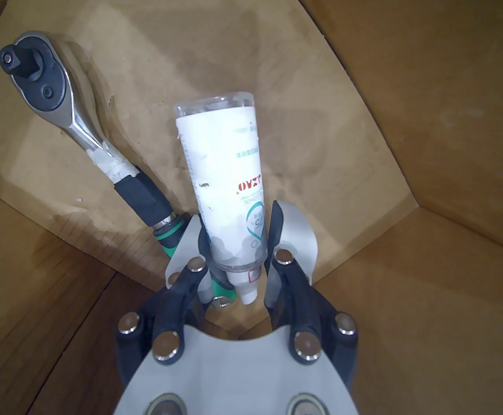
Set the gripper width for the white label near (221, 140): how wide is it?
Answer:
0.036 m.
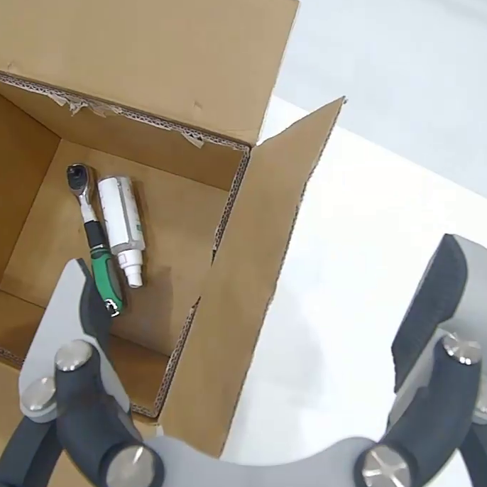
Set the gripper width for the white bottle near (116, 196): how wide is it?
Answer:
0.040 m.
